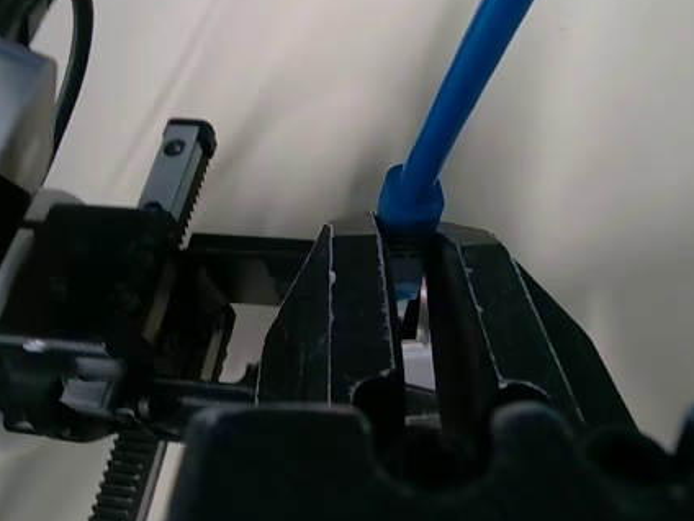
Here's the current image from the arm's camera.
Is the point at (45,64) nearer the camera than the point at (149,280), or is it the reverse? It's the point at (45,64).
Need depth of the point at (61,305) from the camera. Estimated at 12.7 centimetres.
From where the camera stands, is the point at (388,153) or the point at (356,372) closer? the point at (356,372)
distance from camera to the point at (190,348)? 15.6 centimetres, roughly.
Quick one: depth of the point at (324,177)? 21.3 centimetres.
Can you estimate how far the point at (356,372) is from the point at (45,64)? Close to 7.2 centimetres.
Could you tell me how far apart the point at (190,348) and the point at (388,153) really are? I get 8.5 centimetres.
